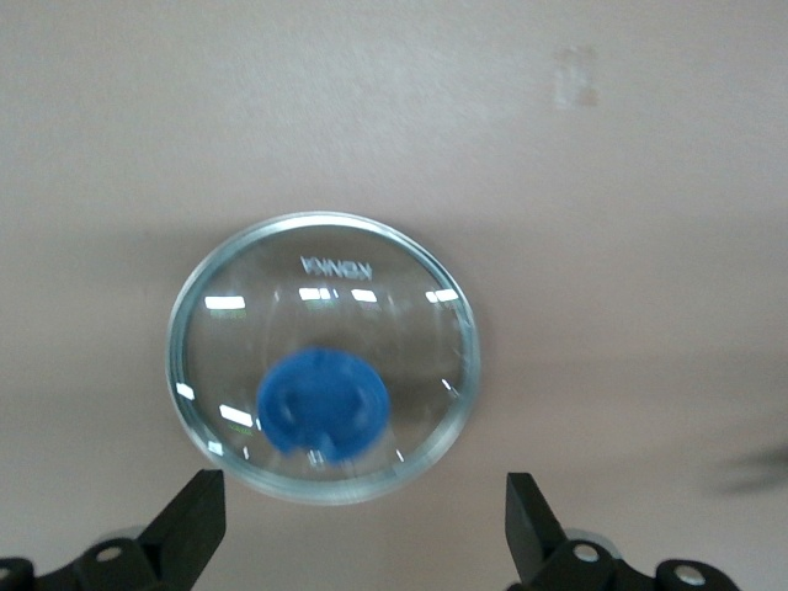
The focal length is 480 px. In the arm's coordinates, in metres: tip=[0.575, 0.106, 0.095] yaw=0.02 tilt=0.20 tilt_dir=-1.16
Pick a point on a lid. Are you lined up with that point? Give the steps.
Lid: pixel (324, 357)
Going straight down, the gripper lands at: (365, 400)
Offset right in the image: about -0.018 m
Offset up in the image: about 0.021 m
Image right, in the arm's axes = (cos(yaw), sin(yaw)) = (cos(0.02), sin(0.02)) = (1.000, 0.020)
Image up, in the arm's axes = (-sin(yaw), cos(yaw)) = (-0.020, 1.000)
Move = offset right * image right + offset up * image up = -0.018 * (1.000, 0.020) + 0.021 * (-0.020, 1.000) = (-0.018, 0.021) m
Target = tip + move = (0.575, 0.106) + (-0.018, 0.021) = (0.557, 0.127) m
Length of the move = sqrt((-0.018)^2 + 0.021^2) = 0.028 m
Lined up (within 0.02 m)? 0.028 >= 0.02, so no
